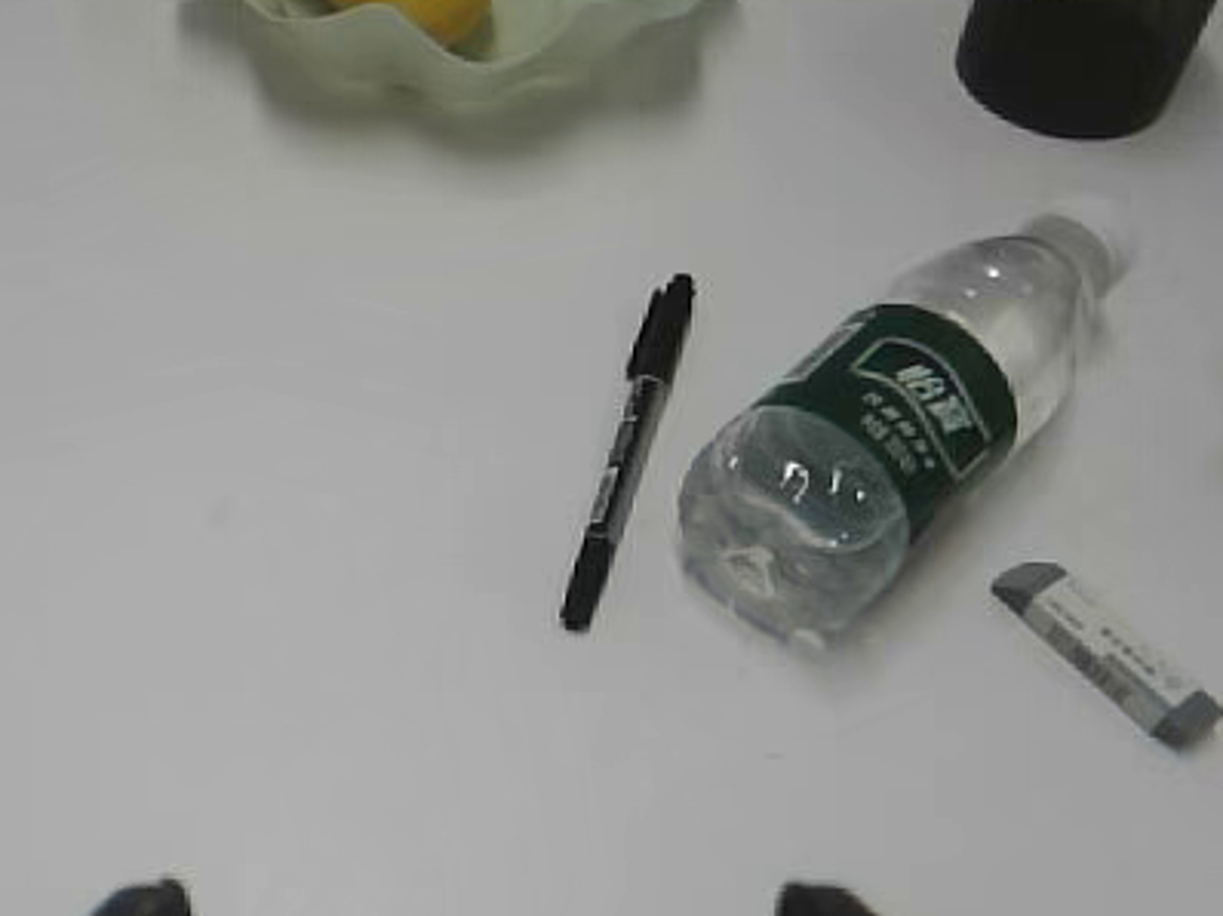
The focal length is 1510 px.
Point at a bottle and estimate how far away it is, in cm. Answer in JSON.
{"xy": [806, 502], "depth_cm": 38.3}
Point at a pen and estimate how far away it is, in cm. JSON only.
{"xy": [659, 348], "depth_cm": 46.3}
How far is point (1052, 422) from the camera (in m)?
0.461
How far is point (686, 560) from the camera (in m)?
0.427
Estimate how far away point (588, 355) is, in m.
0.474
